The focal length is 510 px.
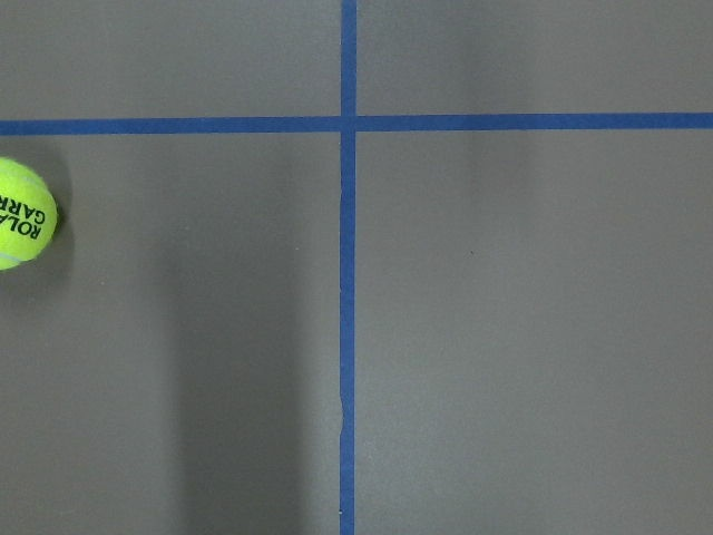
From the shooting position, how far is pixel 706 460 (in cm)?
34.2

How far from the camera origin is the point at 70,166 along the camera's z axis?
13.64 inches

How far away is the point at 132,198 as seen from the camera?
346 mm

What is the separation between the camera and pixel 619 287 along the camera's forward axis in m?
0.338

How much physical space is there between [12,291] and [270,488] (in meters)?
0.223

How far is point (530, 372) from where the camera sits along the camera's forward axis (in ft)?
1.124

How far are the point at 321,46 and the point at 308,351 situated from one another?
202mm

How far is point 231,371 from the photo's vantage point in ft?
1.147

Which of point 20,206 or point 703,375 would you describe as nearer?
point 20,206

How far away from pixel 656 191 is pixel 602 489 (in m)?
0.202

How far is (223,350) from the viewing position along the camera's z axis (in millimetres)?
349

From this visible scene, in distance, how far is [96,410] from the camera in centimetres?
35.4

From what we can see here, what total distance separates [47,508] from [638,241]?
44.4 centimetres

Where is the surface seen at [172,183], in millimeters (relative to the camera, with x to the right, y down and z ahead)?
(-124, -55, 345)

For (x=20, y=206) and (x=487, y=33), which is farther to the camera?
(x=487, y=33)

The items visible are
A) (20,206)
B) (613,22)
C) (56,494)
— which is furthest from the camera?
(56,494)

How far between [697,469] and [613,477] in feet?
0.186

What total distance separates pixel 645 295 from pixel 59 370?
39.9 cm

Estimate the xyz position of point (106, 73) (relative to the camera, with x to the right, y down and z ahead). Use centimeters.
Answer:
(-16.7, -12.8, 34.2)

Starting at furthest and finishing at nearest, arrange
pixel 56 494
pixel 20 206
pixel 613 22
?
pixel 56 494, pixel 613 22, pixel 20 206

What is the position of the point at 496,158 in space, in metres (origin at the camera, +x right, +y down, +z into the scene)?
(0.091, -0.070, 0.336)

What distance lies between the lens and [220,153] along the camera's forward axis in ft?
1.123
